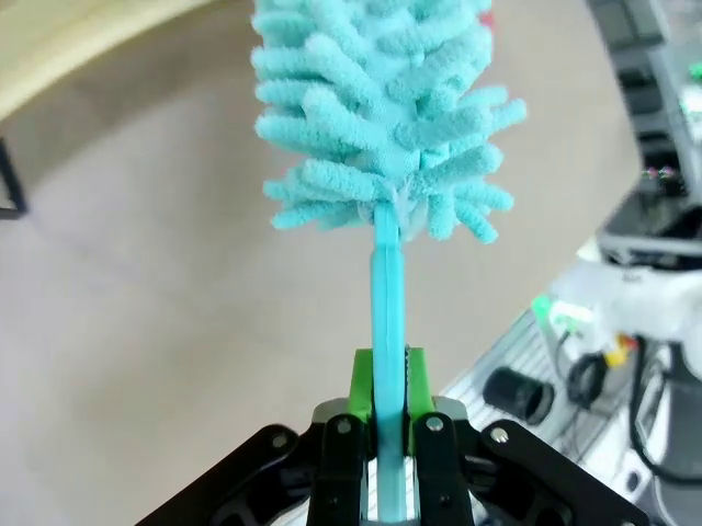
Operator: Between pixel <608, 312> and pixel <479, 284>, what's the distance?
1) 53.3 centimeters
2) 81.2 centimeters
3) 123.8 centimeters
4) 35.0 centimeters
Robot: 4)
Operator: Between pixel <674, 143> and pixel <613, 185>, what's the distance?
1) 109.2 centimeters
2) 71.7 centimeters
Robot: 1)
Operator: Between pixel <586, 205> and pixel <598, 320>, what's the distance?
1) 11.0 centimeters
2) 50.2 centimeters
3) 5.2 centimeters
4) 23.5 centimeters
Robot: 4)
